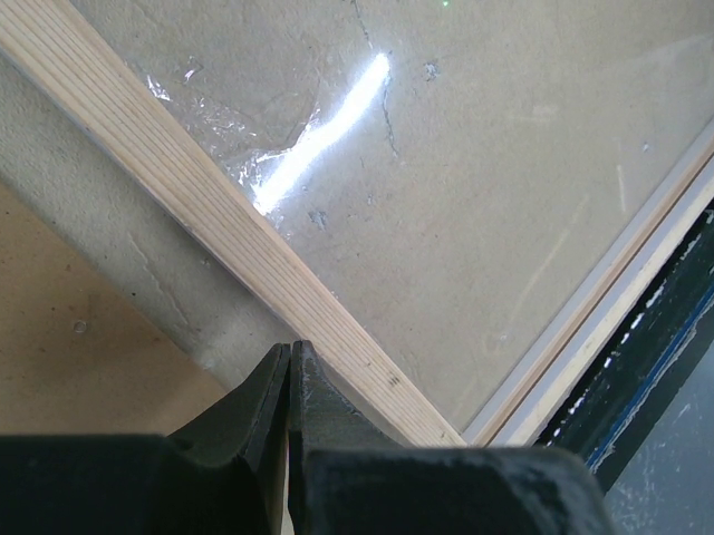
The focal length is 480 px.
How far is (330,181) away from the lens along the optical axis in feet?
0.56

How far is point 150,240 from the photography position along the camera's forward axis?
0.460 ft

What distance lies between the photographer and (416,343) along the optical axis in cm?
21.9

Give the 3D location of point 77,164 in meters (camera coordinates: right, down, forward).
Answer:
(-0.076, -0.028, 0.124)

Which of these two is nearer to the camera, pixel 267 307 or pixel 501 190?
pixel 267 307

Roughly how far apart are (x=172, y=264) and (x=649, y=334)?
1.091ft

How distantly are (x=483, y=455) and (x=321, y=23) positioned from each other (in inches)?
5.94

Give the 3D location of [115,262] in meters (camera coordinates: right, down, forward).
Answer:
(-0.072, -0.001, 0.136)

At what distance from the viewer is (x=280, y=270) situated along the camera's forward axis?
0.15 metres

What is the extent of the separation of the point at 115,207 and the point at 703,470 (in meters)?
0.58

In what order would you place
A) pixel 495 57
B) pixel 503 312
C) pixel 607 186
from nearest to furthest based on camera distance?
pixel 495 57, pixel 503 312, pixel 607 186

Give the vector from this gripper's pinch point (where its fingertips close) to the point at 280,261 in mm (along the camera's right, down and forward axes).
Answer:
(-5, -28, 8)

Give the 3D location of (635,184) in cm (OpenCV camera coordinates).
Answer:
(15.8, -4.7, 28.6)

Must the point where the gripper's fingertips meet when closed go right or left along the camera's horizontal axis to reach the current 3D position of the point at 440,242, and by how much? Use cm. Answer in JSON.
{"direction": "right", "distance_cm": 5.5}

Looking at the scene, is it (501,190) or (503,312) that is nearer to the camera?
(501,190)

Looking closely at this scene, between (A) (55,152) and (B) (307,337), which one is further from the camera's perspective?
(B) (307,337)

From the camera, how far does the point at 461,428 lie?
257mm

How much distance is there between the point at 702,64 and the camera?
0.29m

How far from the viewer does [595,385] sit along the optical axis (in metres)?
0.33

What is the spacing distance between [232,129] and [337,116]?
0.04 meters

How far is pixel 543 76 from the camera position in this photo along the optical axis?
21.8cm

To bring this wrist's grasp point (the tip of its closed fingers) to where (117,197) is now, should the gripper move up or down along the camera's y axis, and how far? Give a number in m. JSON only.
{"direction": "up", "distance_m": 0.046}

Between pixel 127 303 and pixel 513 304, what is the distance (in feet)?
0.62

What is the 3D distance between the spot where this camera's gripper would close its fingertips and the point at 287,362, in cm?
2.6

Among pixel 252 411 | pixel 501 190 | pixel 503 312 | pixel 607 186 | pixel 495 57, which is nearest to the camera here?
pixel 252 411

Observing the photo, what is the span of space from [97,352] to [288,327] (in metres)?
0.06

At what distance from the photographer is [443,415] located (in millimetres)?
245
